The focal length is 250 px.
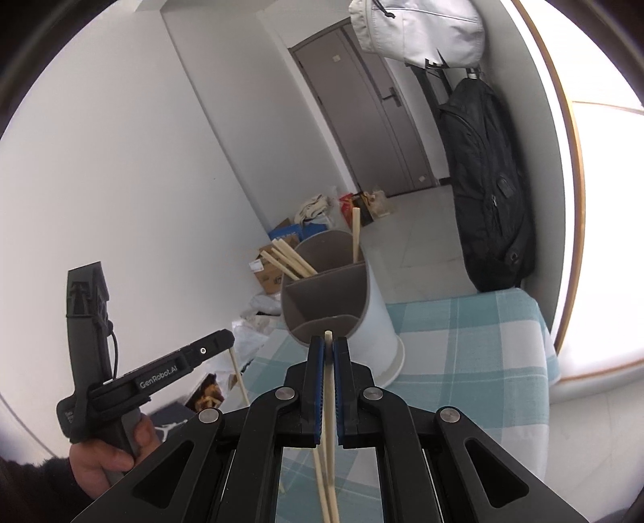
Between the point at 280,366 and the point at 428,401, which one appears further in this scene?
the point at 280,366

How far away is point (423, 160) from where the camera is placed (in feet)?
6.938

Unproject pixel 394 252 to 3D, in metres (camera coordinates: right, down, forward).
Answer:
(0.389, -0.160, 1.447)

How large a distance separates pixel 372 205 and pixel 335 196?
0.404 m

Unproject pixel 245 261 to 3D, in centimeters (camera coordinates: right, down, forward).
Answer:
(-47.1, -10.0, 133.3)

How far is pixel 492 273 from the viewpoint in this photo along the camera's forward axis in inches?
17.05

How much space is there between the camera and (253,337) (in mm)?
1012

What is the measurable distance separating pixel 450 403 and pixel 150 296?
3.635ft

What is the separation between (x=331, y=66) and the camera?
1.797 metres

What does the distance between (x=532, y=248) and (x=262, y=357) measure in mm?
566

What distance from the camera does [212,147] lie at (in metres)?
1.163

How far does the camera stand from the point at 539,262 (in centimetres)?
36.1

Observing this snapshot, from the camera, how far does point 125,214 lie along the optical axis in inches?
30.39

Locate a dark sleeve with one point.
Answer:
(36,483)

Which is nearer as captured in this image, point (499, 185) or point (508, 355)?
point (508, 355)

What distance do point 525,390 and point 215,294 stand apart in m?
1.242

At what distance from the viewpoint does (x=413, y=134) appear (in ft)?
6.521
